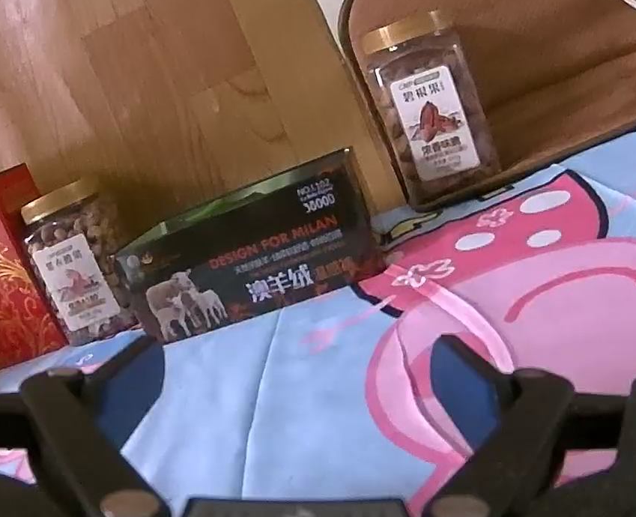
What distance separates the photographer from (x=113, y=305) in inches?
20.11

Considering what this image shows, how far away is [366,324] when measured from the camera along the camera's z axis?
12.78 inches

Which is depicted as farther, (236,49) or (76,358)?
(236,49)

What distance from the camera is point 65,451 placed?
0.068 metres

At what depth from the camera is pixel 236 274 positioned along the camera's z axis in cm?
40.4

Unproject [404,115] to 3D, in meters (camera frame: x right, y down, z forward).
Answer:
(0.078, -0.126, 0.481)

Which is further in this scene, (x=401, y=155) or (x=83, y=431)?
(x=401, y=155)

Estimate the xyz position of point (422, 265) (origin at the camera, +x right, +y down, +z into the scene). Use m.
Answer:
(0.070, 0.005, 0.371)

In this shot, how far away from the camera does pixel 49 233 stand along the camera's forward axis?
0.496 metres

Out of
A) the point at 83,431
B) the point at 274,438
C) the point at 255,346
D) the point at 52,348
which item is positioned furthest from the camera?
the point at 52,348

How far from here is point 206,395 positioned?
319 millimetres

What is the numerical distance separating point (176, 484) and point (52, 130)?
1.639 feet

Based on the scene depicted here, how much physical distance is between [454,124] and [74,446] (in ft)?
1.490

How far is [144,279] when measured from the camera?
414 millimetres

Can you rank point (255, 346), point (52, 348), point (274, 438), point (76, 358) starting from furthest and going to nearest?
1. point (52, 348)
2. point (76, 358)
3. point (255, 346)
4. point (274, 438)

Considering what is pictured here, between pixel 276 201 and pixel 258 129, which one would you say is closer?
pixel 276 201

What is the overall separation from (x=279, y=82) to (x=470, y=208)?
10.26 inches

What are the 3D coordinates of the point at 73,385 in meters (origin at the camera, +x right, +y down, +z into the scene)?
(-0.043, 0.023, 0.092)

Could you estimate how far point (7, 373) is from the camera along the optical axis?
51.3cm

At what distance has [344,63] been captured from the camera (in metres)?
0.571

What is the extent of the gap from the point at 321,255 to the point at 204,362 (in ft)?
0.361

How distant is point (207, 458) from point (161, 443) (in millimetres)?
42

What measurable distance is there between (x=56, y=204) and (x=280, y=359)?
12.05 inches
